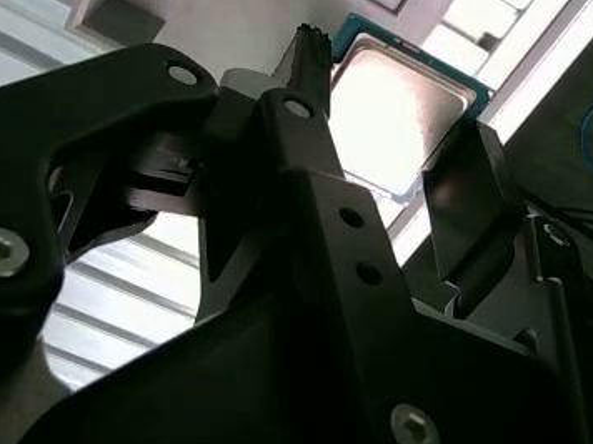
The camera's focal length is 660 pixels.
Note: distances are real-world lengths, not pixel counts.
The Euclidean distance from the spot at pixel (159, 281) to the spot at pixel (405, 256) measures 15 cm.
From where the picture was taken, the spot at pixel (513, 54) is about 31 cm away.
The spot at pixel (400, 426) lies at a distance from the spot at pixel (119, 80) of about 7 cm.
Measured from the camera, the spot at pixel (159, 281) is 41 cm away.
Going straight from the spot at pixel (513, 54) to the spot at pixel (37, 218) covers 28 cm.
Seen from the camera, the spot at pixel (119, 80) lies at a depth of 10 cm.
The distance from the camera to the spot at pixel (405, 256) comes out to 38 cm.
